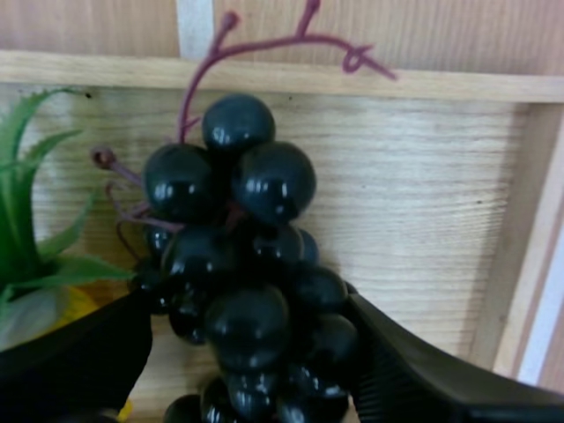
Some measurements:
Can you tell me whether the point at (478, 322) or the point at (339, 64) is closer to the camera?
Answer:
The point at (339, 64).
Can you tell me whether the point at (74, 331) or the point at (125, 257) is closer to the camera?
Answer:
The point at (74, 331).
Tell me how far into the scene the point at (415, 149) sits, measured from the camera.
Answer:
0.13m.
